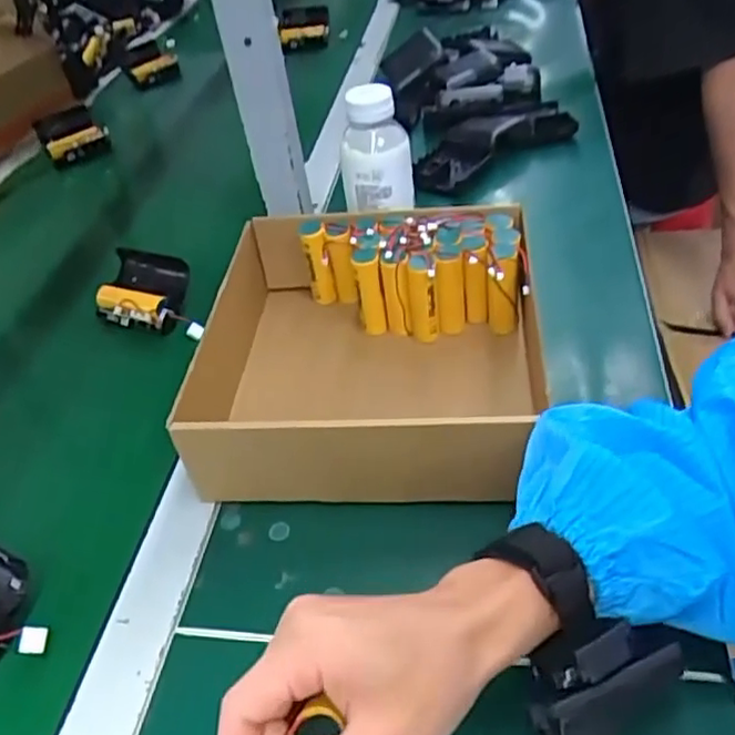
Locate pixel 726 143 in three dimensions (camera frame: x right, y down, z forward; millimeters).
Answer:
(478, -298, 929)

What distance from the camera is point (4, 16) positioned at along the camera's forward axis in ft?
3.145

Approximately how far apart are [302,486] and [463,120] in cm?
53.7

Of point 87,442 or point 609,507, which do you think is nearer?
point 609,507

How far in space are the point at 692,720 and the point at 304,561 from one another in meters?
0.219

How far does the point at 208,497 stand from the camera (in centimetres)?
46.2

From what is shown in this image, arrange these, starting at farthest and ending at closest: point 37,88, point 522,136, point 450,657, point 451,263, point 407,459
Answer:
point 37,88 > point 522,136 > point 451,263 > point 407,459 > point 450,657

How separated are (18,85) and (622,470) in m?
1.054

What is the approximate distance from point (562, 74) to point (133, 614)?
83.2 centimetres

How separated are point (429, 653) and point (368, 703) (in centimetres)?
2.9

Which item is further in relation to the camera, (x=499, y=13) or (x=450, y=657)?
(x=499, y=13)

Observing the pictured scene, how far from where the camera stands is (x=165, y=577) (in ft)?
1.416

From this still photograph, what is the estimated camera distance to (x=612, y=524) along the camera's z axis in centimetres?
32.3

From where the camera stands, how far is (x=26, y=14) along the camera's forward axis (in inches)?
39.03

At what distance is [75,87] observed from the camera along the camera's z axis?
44.20 inches

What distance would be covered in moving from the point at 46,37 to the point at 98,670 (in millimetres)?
960

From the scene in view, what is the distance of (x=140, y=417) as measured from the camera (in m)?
0.991

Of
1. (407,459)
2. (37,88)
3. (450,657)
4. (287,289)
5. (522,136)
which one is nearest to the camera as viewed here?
(450,657)

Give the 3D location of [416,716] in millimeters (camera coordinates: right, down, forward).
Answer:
(18, 132, 266)

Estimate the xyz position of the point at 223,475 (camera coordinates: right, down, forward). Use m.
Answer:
(-0.091, 0.067, 0.441)

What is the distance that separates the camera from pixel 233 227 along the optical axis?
1.112 metres

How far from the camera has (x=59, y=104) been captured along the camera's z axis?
1.106 metres

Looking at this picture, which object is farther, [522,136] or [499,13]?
[499,13]
